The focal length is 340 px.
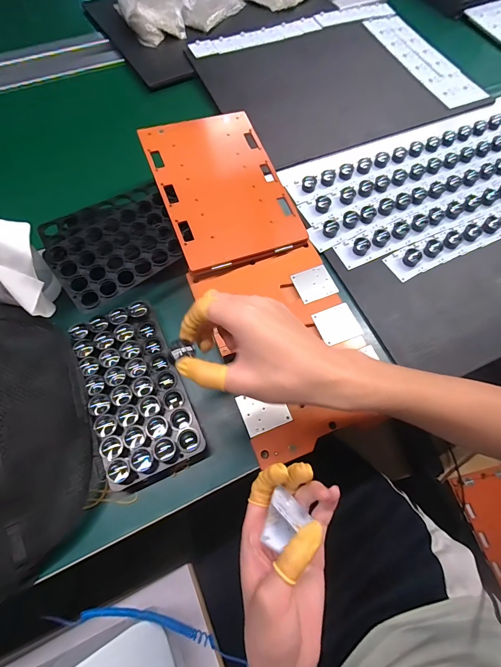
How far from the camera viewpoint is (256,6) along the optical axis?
715 millimetres

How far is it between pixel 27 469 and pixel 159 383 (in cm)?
15.0

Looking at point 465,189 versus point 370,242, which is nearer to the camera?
point 370,242

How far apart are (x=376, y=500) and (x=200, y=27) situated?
3.134ft

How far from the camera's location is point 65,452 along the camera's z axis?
347 millimetres

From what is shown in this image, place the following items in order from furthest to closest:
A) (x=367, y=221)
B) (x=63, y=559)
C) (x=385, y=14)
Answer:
(x=385, y=14) > (x=367, y=221) > (x=63, y=559)

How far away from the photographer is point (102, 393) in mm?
359

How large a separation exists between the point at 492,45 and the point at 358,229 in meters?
0.61

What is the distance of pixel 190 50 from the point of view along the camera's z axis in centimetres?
65.7

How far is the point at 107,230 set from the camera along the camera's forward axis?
1.365 feet

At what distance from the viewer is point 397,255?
0.47 meters

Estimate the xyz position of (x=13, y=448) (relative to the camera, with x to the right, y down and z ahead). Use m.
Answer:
(-0.236, 0.115, 0.335)

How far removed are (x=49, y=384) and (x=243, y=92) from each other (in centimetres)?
58.9

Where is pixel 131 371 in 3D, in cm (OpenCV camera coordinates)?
(-13.1, 4.2, 37.0)

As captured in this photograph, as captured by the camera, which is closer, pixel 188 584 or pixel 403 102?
pixel 188 584

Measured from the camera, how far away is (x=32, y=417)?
351mm

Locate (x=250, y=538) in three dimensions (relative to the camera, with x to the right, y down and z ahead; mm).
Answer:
(0, 166, 272)

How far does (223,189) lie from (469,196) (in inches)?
14.40

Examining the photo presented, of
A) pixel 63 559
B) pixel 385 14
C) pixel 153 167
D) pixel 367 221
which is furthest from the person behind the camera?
pixel 385 14

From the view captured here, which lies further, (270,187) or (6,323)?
(270,187)

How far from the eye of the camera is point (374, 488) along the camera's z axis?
0.56 m

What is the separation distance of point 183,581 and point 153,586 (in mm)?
47

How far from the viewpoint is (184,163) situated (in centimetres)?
45.0
